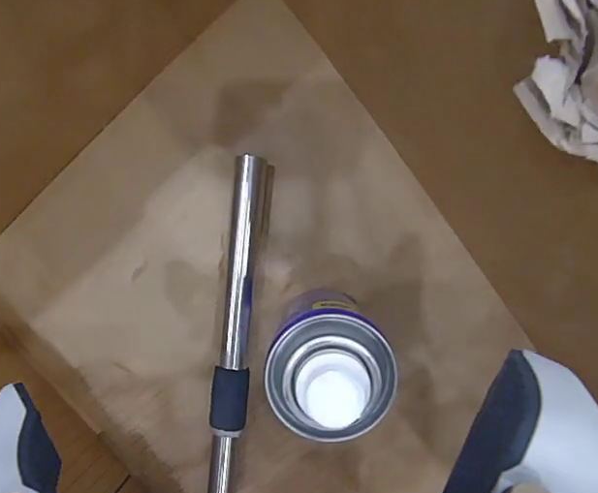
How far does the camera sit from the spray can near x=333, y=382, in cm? About 13.7 cm.
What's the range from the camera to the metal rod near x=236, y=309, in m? 0.232 m from the camera.
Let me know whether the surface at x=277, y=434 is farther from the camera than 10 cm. Yes
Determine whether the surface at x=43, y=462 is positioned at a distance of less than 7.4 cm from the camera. No
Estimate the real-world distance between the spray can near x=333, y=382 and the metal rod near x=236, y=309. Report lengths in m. ~0.104 m
